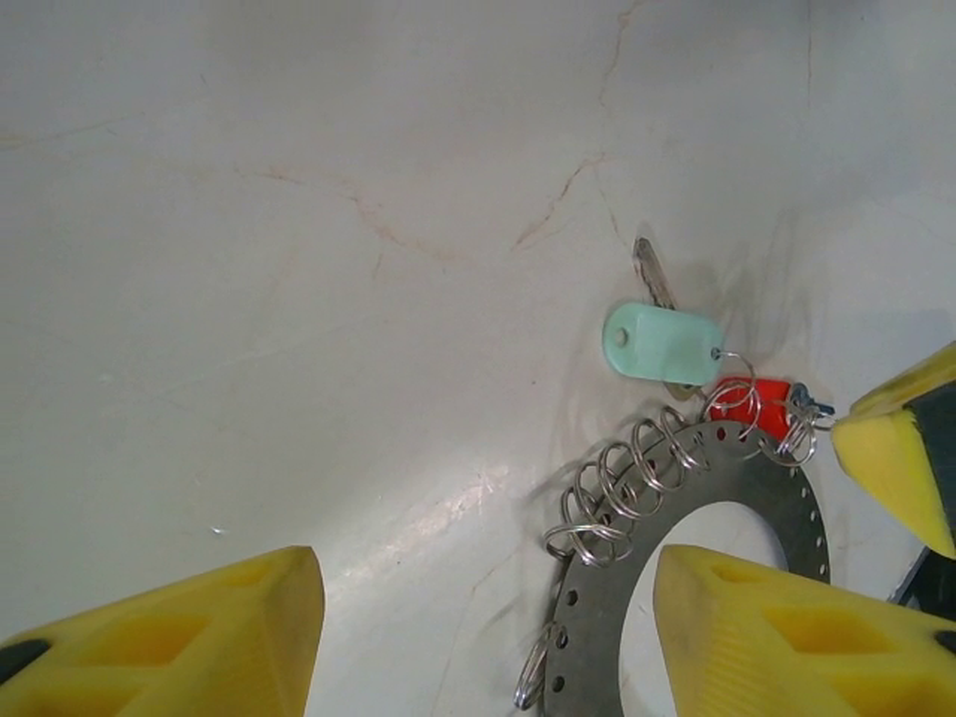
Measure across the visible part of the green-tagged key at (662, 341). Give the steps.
Actual size ≈ 2.2 cm
Edge pixels: (657, 380), (667, 309)
Apparent size = √((667 - 657)² + (380 - 309)²) = 72 px
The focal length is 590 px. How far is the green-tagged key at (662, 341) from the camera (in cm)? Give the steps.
Distance from the camera = focal length × actual size / apparent size = 590 × 2.2 / 72 = 18.0 cm
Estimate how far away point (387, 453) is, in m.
0.135
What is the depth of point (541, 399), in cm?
15.9
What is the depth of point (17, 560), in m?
0.099
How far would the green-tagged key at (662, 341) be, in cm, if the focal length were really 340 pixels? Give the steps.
Distance from the camera = focal length × actual size / apparent size = 340 × 2.2 / 72 = 10.4 cm
